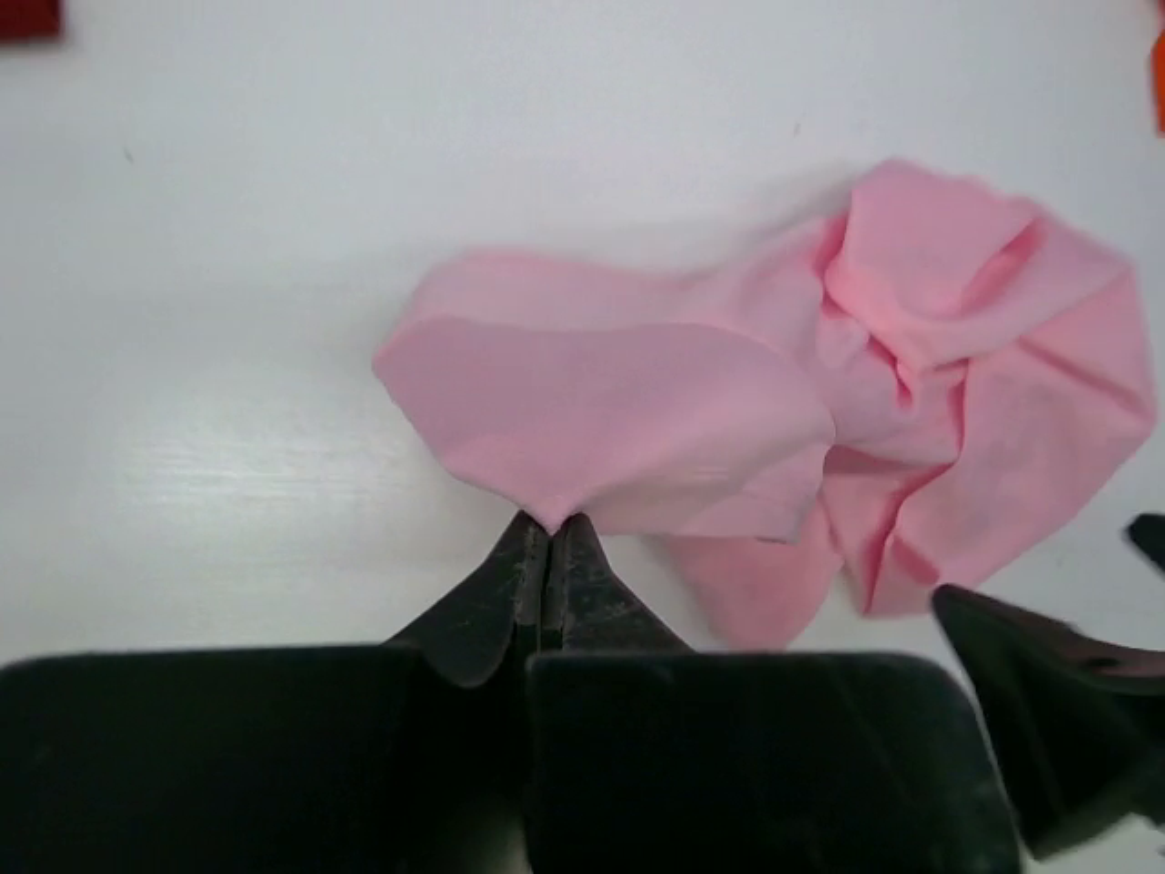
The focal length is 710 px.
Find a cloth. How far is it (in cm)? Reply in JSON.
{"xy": [892, 396], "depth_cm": 36.7}
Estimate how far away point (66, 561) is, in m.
0.321
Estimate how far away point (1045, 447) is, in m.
0.388
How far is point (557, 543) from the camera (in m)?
0.120
